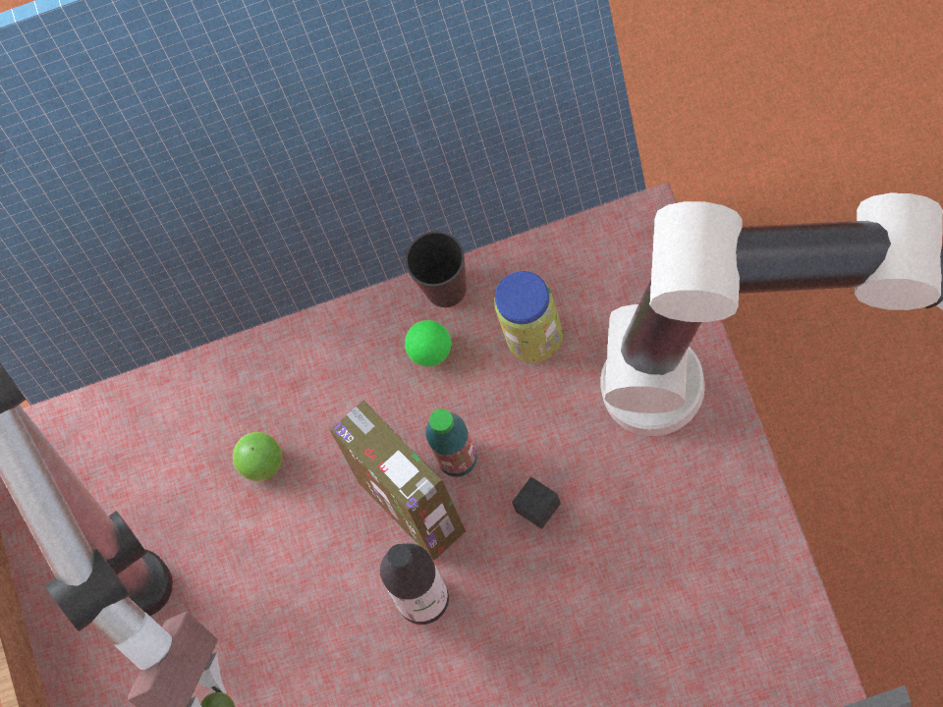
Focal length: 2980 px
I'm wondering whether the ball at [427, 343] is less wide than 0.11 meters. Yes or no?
yes
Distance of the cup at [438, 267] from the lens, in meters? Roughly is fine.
4.0 meters
